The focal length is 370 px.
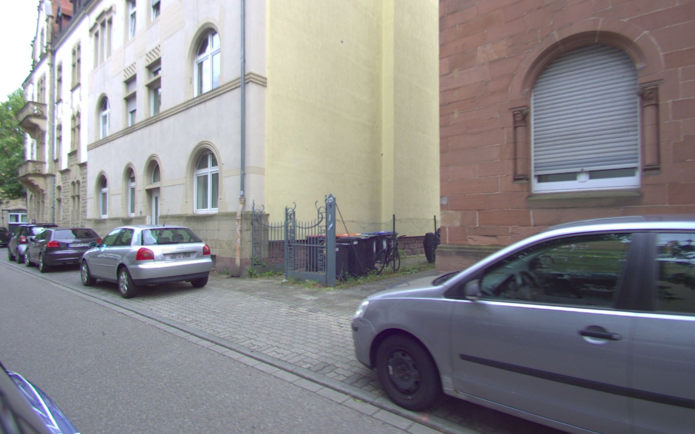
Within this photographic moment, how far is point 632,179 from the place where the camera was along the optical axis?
504 cm

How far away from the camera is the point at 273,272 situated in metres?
10.1

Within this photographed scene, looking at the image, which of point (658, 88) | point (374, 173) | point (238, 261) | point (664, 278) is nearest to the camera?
point (664, 278)

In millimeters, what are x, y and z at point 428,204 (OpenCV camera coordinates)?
(3545, -521, 16389)

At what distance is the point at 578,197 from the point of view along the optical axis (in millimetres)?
5169

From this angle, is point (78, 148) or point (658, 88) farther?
point (78, 148)

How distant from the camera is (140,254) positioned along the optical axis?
275 inches

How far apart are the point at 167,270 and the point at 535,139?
6914 millimetres

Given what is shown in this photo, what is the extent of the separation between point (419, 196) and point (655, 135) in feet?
36.3

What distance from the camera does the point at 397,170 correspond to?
14.5m

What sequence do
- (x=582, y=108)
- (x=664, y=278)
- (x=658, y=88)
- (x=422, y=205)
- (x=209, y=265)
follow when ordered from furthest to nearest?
(x=422, y=205) > (x=209, y=265) > (x=582, y=108) > (x=658, y=88) > (x=664, y=278)

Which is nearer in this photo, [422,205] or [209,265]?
[209,265]

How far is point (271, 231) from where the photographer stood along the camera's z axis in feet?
33.7

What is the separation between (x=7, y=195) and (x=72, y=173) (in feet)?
84.3

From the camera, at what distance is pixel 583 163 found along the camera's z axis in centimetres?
537

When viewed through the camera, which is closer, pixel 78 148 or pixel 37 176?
pixel 78 148

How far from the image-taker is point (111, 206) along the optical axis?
16588 millimetres

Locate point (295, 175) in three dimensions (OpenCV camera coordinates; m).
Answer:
(-1.55, -1.19, 10.99)

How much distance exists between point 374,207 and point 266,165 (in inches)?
202

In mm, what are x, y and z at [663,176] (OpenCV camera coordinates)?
(3805, -478, 4601)

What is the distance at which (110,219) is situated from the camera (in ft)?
53.8

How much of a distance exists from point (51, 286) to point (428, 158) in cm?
1365

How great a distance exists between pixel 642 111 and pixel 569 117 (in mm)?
820
